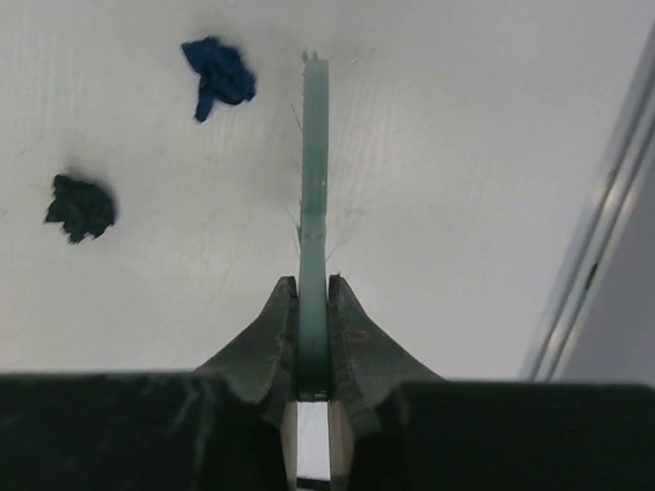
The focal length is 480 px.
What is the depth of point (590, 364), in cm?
43.1
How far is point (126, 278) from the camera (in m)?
0.371
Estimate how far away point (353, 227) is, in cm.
36.9
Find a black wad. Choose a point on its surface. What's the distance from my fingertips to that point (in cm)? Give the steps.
Where the fingertips would meet: at (315, 285), depth: about 14.9 cm
Black wad: at (80, 205), depth: about 33.8 cm
Ahead = object depth - fingertip depth = 33.8 - 14.9 = 18.9 cm
Right of the fingertips: about -16.7 cm
Down from the fingertips: about -3.4 cm
Total distance = sqrt(ahead^2 + right^2 + down^2) = sqrt(18.9^2 + (-16.7)^2 + (-3.4)^2) = 25.4 cm
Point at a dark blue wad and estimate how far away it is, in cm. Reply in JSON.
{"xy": [218, 74], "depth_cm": 32.1}
